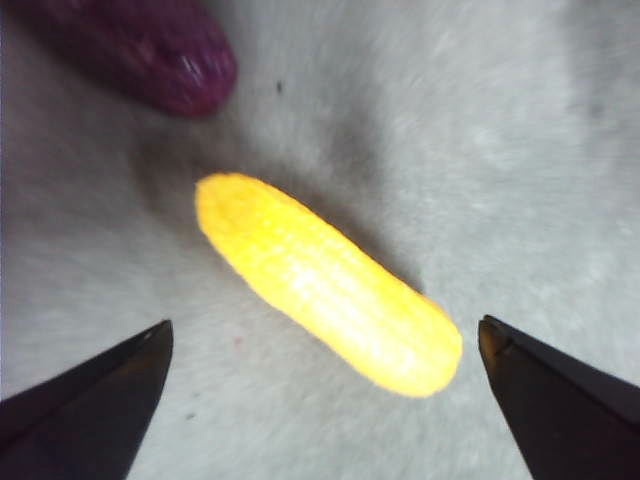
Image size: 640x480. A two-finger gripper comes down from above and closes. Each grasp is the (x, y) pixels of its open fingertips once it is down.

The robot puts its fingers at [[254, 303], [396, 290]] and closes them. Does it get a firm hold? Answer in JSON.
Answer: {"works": false, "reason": "too_narrow"}

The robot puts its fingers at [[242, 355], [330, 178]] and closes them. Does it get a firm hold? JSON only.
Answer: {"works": true}

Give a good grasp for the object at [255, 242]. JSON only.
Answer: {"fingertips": [[282, 350], [353, 229]]}

